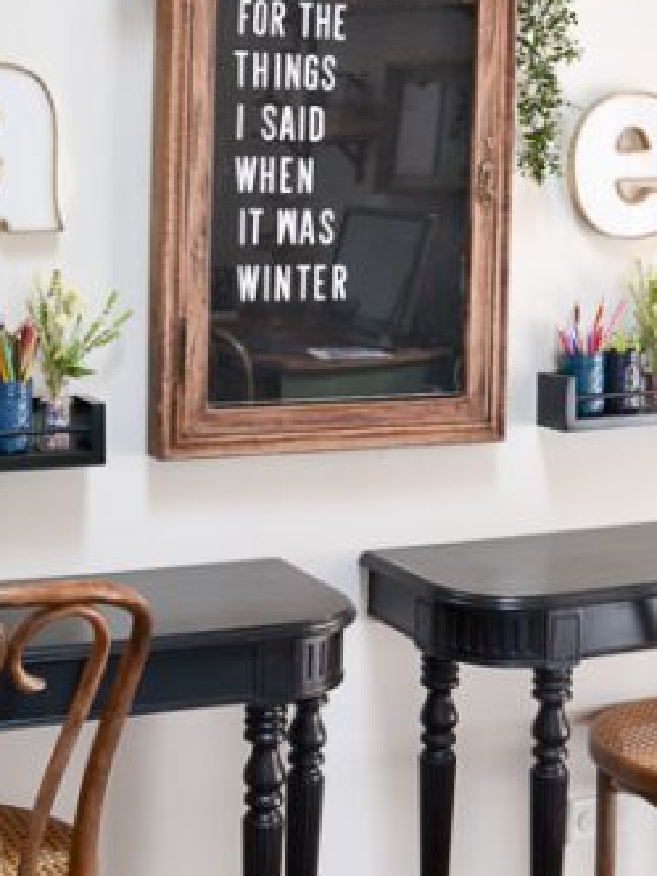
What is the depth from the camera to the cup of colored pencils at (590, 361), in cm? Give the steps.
Opposite edges: (582, 306), (582, 419)
Physical size across the line of sight ≈ 19.9 cm
Size in the image = 419 - 306 = 113 px
Focal length ≈ 1760 px
Distance from the camera = focal length * physical size / size in the image = 1760 * 19.9 / 113 = 309.9 cm
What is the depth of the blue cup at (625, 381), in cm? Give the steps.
Opposite edges: (622, 349), (624, 414)
Physical size across the line of sight ≈ 11.5 cm
Size in the image = sqrt((624 - 622)^2 + (414 - 349)^2) = 65 px
Distance from the camera = focal length * physical size / size in the image = 1760 * 11.5 / 65 = 311.4 cm
